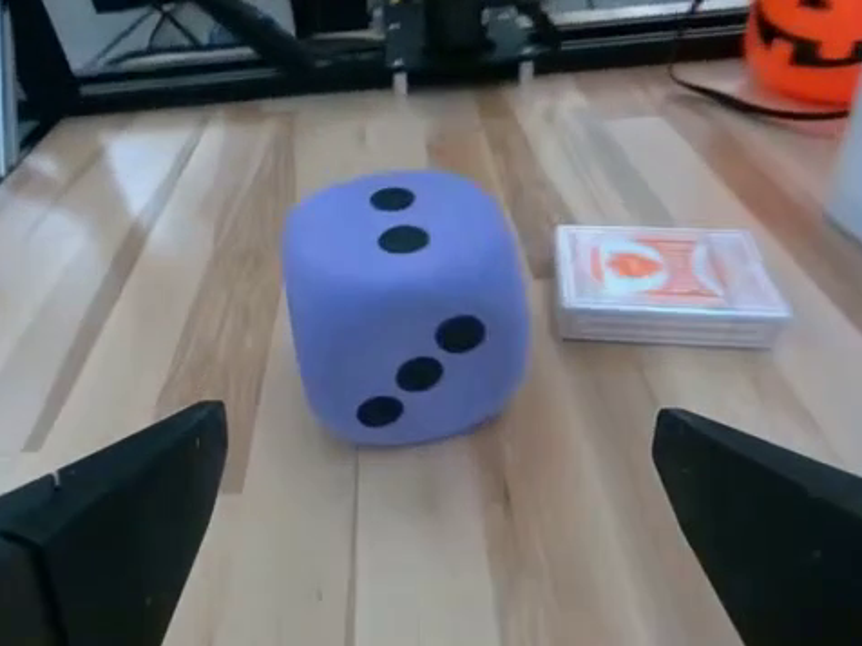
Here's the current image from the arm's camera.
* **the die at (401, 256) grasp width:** 8.1 cm
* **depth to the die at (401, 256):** 19.1 cm
